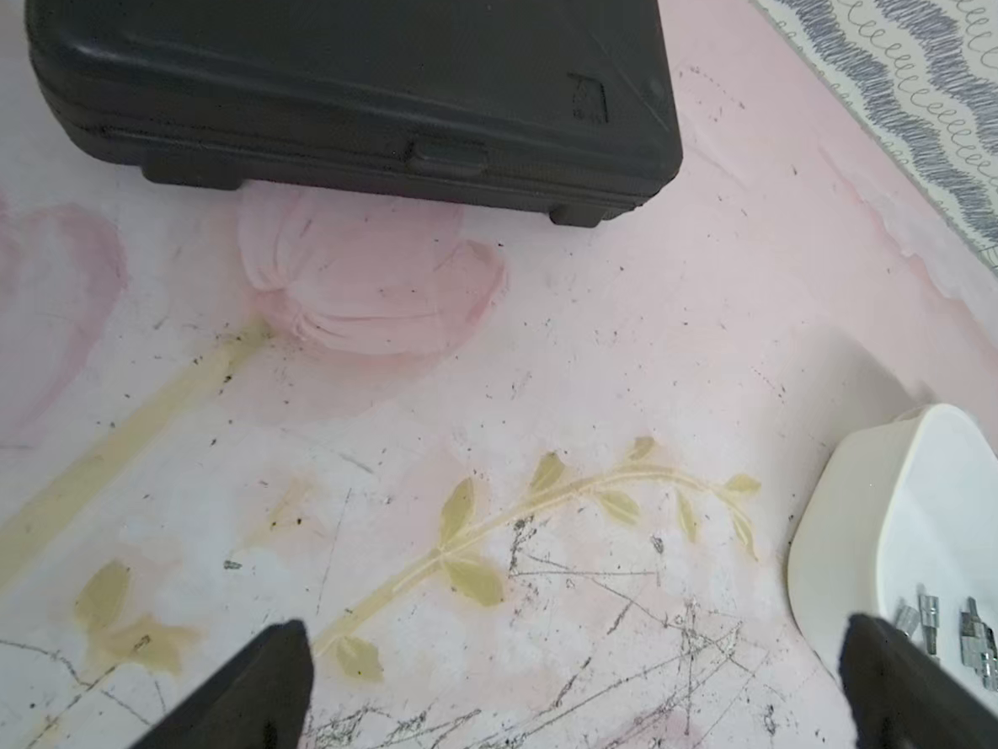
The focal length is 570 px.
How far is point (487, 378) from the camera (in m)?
0.256
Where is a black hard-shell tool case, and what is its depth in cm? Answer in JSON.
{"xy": [342, 14], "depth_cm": 18.6}
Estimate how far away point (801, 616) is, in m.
0.312
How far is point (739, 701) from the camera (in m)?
0.291
